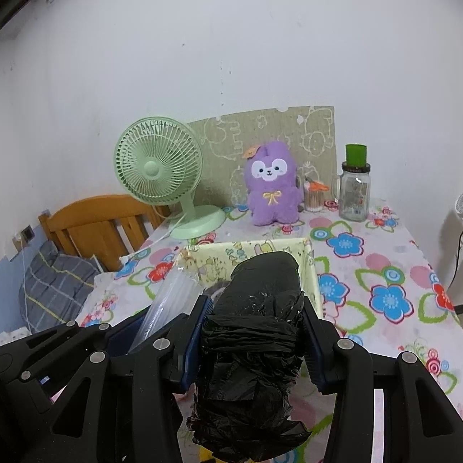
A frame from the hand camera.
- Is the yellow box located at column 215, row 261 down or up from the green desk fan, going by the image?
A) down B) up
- A
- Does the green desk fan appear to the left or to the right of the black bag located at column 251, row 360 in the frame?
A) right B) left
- B
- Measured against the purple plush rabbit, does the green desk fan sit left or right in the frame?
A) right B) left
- B
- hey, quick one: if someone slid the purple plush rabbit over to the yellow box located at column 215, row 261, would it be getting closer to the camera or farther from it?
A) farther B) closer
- B
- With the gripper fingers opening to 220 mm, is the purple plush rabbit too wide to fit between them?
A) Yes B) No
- B
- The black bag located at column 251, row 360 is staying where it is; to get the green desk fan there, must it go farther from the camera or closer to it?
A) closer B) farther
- A
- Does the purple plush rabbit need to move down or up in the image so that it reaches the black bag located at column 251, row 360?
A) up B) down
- B
